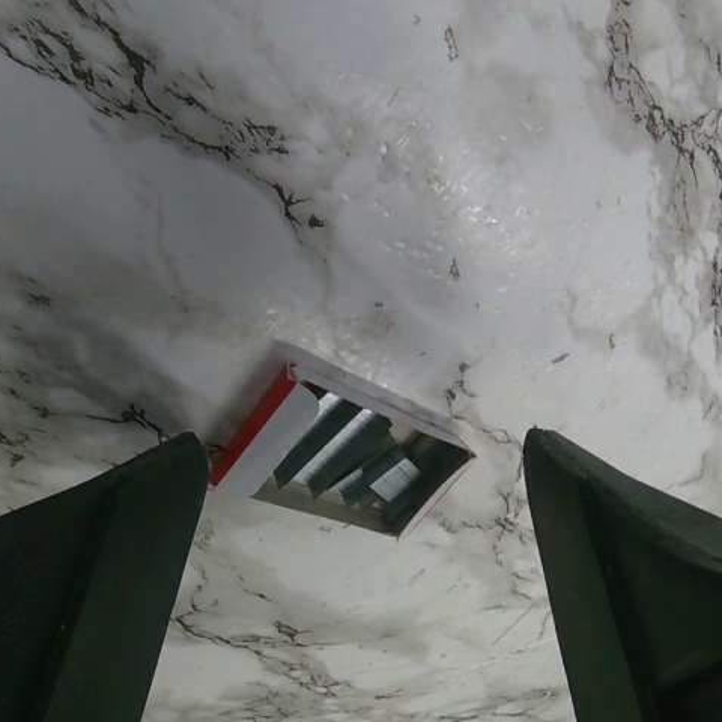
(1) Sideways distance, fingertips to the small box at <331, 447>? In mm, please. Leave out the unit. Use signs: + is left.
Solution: 11
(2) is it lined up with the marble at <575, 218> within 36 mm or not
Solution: no
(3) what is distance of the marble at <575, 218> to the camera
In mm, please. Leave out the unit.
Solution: 162
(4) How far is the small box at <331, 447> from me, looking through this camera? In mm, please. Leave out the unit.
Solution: 174
